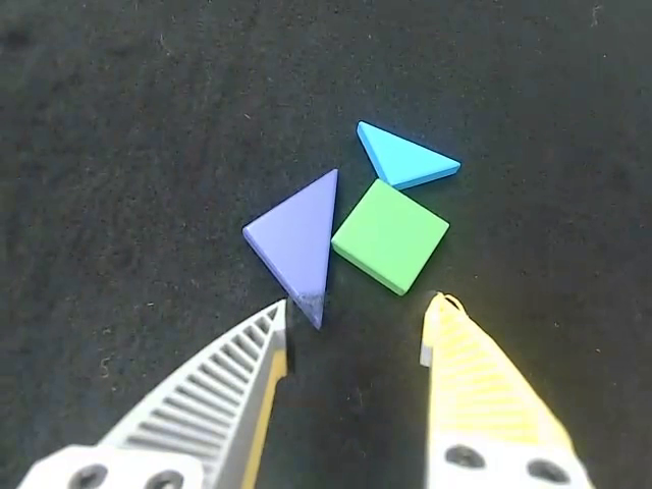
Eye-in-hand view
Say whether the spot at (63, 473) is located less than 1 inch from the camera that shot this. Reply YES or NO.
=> NO
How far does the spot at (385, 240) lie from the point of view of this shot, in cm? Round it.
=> 18 centimeters
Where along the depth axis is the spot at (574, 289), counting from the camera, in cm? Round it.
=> 19 centimeters
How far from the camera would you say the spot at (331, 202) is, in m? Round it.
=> 0.18 meters
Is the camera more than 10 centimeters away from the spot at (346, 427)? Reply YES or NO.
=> YES
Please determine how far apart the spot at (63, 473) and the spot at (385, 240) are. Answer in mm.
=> 132 millimeters
